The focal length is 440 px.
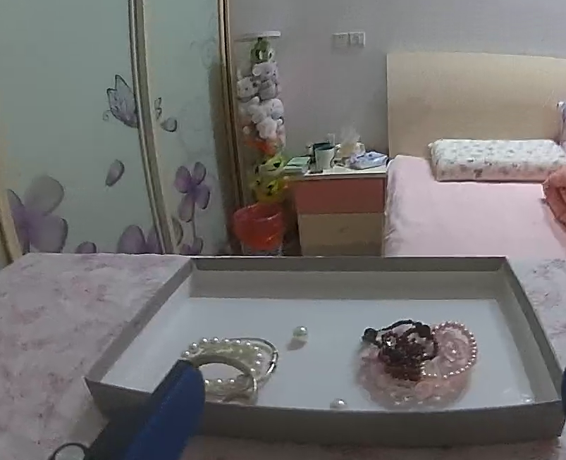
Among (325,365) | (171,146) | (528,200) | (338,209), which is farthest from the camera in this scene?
(338,209)

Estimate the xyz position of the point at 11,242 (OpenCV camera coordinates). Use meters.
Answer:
(-0.704, 0.024, 0.949)

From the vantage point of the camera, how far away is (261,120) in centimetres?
217.9

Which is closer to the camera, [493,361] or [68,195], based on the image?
[493,361]

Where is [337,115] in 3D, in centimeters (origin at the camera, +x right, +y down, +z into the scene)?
(28.0, -62.1, 229.2)

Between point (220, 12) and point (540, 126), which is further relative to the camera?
point (220, 12)

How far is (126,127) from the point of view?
1.53m

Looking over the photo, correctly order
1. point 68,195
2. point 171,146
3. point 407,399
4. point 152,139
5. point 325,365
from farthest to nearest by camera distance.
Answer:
point 171,146
point 152,139
point 68,195
point 325,365
point 407,399

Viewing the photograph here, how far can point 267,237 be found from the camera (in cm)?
213.4

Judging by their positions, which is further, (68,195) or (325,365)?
(68,195)

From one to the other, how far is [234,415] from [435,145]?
196.8 centimetres

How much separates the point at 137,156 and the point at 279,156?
34.28 inches

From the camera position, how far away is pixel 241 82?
2.14 metres

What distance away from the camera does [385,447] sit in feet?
0.77

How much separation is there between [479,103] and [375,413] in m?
2.15

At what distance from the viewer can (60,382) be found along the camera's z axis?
0.33 metres

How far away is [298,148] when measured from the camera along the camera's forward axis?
2408 millimetres

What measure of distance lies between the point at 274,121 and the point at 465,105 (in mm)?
989

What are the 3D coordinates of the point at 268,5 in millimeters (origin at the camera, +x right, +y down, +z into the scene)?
(-137, -1227, 2176)

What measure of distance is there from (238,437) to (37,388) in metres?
0.20

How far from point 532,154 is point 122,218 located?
174.9 centimetres

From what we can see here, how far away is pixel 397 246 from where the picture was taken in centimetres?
125.7

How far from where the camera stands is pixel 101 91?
1366 mm
